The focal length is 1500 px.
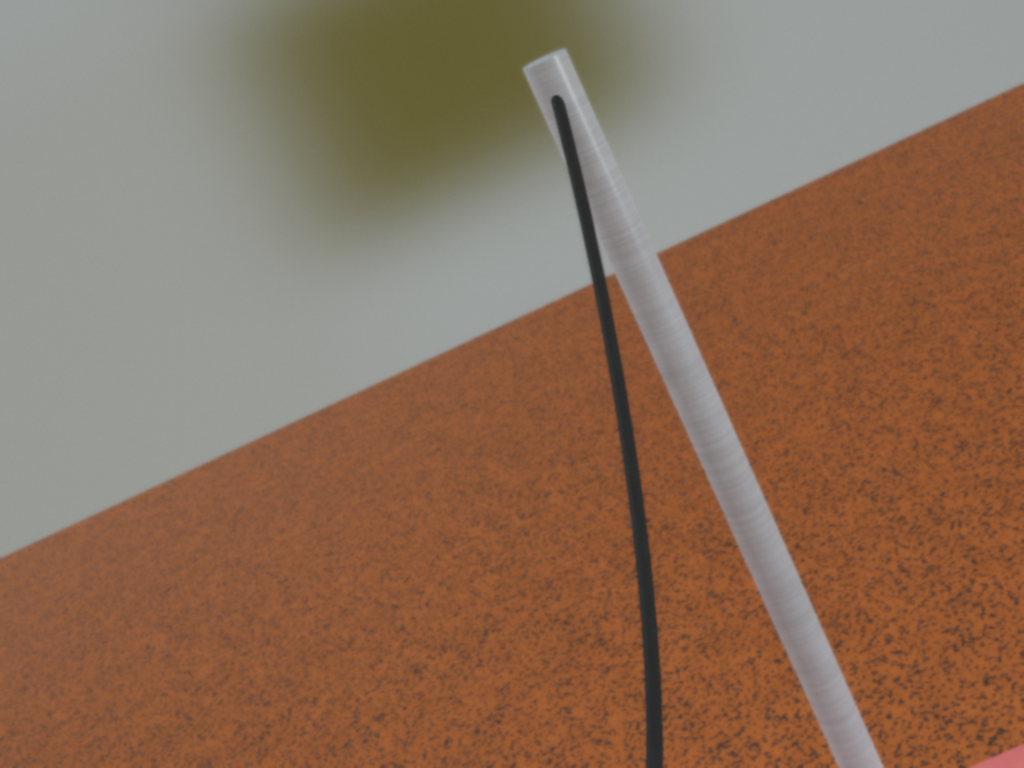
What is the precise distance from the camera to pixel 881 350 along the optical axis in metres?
3.25

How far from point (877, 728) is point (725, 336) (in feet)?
6.07

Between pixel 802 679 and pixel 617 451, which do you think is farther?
pixel 617 451

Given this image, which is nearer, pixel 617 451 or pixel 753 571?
pixel 753 571

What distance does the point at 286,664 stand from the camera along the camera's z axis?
10.255 ft

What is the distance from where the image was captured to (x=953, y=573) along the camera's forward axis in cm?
230.6

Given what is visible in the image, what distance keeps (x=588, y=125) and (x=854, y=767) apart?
11.47 inches

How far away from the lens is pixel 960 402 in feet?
9.32

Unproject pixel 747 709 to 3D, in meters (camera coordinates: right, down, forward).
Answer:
(0.348, 0.481, 2.216)

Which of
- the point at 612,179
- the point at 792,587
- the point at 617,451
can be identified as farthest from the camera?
the point at 617,451

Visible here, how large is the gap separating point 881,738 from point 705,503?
3.155 ft

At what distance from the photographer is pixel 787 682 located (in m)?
2.23

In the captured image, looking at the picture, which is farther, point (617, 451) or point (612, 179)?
point (617, 451)

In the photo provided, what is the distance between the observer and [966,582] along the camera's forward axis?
7.437 ft

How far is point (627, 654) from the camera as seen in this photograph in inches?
99.45

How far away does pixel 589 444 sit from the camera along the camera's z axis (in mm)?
3516

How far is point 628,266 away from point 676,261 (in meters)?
4.11

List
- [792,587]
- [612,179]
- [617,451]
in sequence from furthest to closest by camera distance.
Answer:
[617,451] → [792,587] → [612,179]

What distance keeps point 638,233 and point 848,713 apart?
222mm

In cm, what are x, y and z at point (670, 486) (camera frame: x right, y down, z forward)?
(32.6, 21.1, 308.5)

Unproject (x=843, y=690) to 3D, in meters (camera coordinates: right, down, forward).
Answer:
(0.137, 0.127, 0.619)

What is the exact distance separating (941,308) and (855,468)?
69.7cm

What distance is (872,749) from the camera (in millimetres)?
630
